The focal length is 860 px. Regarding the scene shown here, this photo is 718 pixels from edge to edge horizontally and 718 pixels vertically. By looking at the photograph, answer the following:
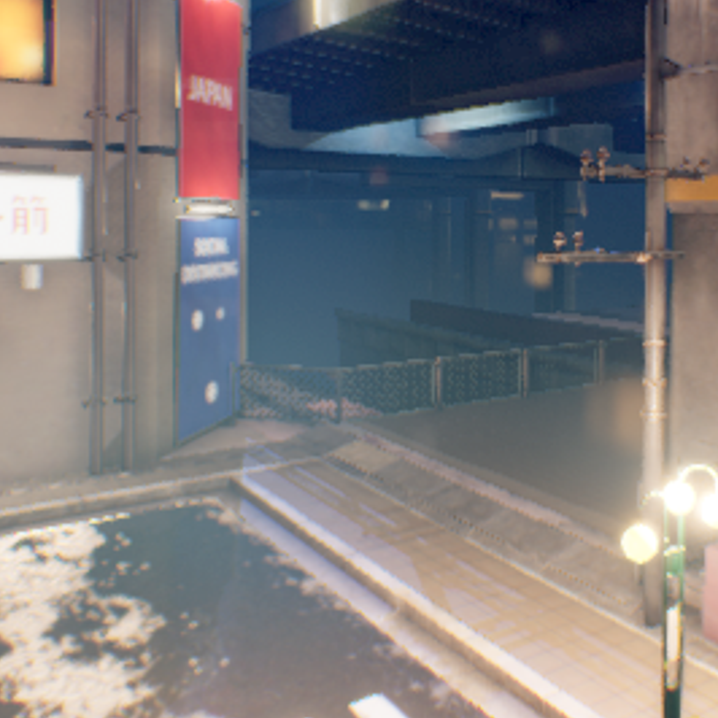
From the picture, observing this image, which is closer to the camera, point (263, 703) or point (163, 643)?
point (263, 703)

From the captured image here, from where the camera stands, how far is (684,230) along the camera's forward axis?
10873 millimetres

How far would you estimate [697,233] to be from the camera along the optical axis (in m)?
10.7

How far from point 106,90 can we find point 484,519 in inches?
383

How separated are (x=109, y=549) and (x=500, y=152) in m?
27.5

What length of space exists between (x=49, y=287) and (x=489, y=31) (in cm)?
1207

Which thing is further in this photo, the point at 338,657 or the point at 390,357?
the point at 390,357

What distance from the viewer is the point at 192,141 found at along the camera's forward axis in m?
17.3

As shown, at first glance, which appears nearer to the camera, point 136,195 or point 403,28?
point 136,195

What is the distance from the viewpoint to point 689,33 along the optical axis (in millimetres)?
10290

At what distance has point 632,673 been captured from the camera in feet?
29.4

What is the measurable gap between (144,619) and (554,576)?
16.2 ft

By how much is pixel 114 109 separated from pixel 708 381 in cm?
1132

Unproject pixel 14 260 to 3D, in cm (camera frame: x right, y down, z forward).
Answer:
(-560, -180, 1544)

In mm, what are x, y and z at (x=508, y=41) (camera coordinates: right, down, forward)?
(3718, -7902, 20176)

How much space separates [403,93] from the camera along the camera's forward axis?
24.8 meters

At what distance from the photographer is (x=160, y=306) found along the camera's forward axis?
1690cm

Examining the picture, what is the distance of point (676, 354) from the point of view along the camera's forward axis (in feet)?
37.1

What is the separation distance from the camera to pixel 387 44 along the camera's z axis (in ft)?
78.3

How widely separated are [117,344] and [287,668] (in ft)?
27.4

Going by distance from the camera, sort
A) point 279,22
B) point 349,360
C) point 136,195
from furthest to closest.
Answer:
point 349,360 > point 279,22 > point 136,195

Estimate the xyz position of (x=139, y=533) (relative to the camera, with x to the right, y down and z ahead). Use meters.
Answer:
(-3.12, 2.42, 14.19)

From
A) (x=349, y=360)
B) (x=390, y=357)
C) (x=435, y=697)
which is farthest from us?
(x=349, y=360)
